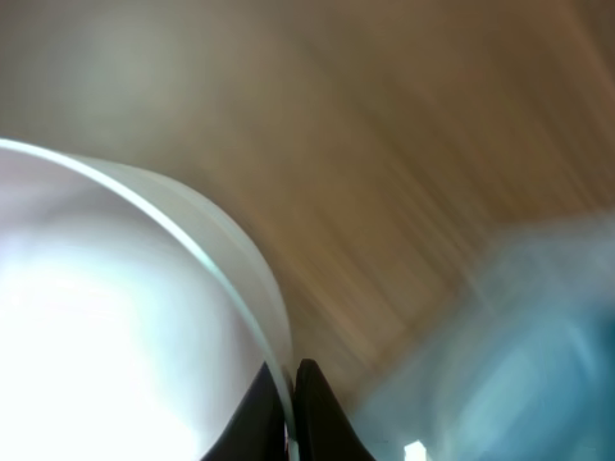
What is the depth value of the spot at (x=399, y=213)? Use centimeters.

Approximately 35.8 cm

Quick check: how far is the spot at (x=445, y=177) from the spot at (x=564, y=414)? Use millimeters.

Approximately 252 mm

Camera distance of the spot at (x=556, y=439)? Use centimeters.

Approximately 39.4 cm

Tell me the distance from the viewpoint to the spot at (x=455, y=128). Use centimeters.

Approximately 37.0 cm

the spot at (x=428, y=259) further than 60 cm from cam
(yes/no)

No

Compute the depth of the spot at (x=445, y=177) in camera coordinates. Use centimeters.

Approximately 36.9 cm

